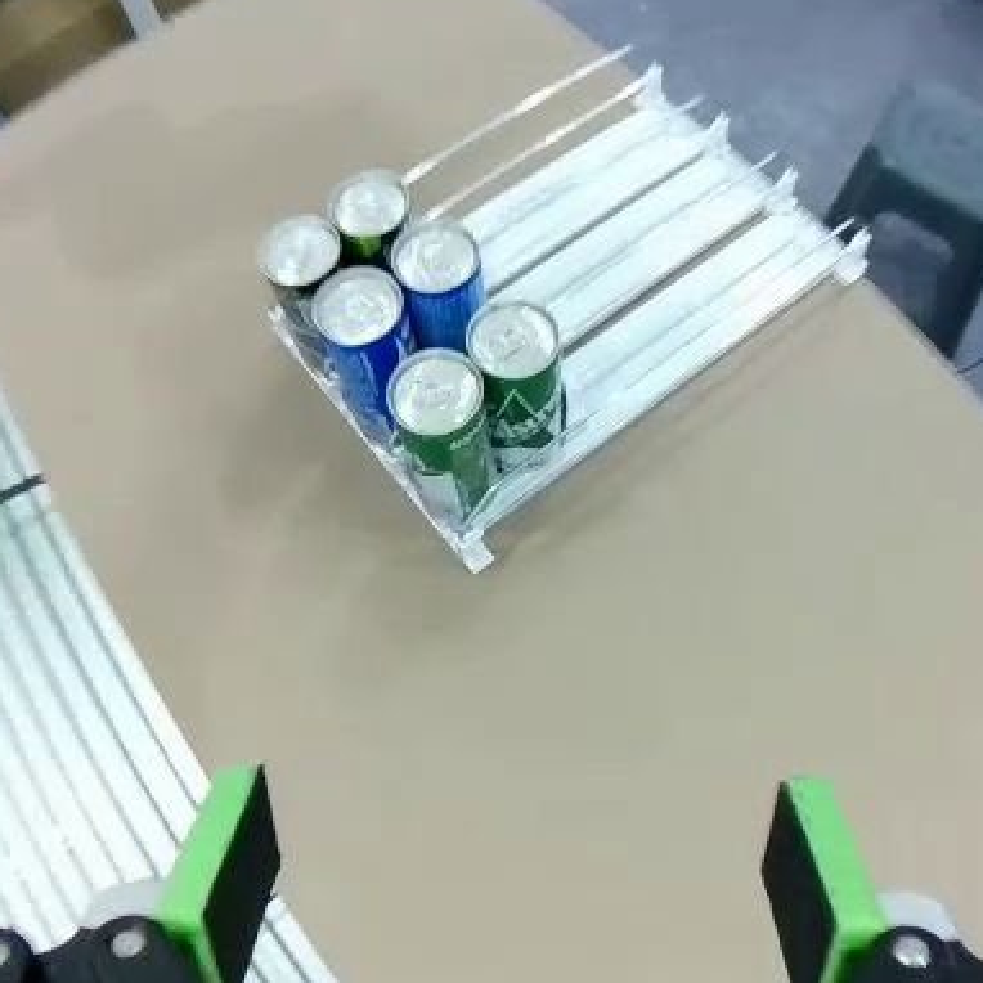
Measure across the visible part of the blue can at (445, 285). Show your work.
Actual span ≈ 4.5 cm
Edges: (404, 290), (481, 282)
Span in pixels = √((481 - 404)² + (290 - 282)²) = 77 px
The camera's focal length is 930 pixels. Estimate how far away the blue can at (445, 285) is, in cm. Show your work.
Distance from the camera = focal length × actual span / span in pixels = 930 × 4.5 / 77 = 54.4 cm
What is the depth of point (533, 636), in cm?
58.4
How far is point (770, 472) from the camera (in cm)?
60.8
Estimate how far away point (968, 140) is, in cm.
126.7
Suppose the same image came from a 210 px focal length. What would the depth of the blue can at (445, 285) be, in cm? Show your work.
Distance from the camera = focal length × actual span / span in pixels = 210 × 4.5 / 77 = 12.3 cm
